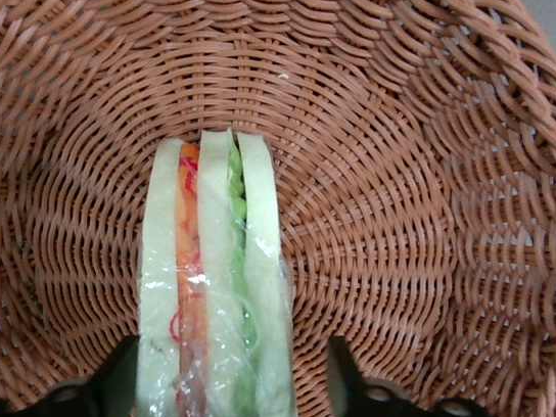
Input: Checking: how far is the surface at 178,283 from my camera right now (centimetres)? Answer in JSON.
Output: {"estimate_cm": 12.9}
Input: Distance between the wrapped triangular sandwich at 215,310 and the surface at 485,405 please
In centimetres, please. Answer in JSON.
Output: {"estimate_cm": 13.0}
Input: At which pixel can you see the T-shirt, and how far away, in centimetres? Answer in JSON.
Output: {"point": null, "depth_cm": null}
